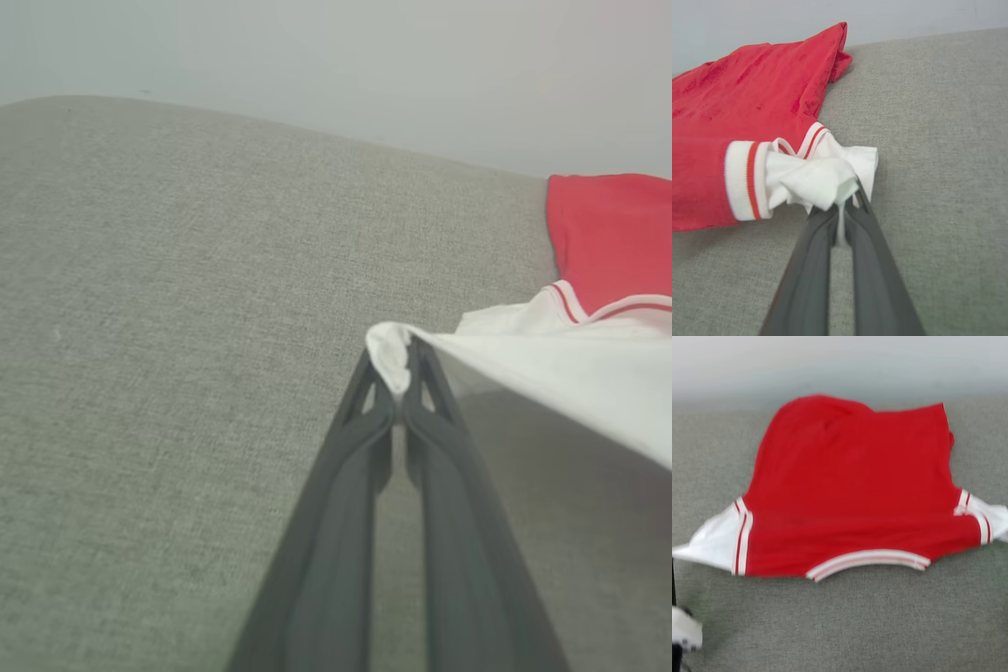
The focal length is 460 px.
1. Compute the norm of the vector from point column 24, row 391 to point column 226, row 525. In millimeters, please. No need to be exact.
approximately 89 mm
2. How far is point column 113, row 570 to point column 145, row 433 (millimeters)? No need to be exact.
approximately 43 mm
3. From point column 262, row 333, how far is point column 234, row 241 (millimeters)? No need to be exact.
approximately 65 mm
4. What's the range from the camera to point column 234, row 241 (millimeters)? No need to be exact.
approximately 238 mm
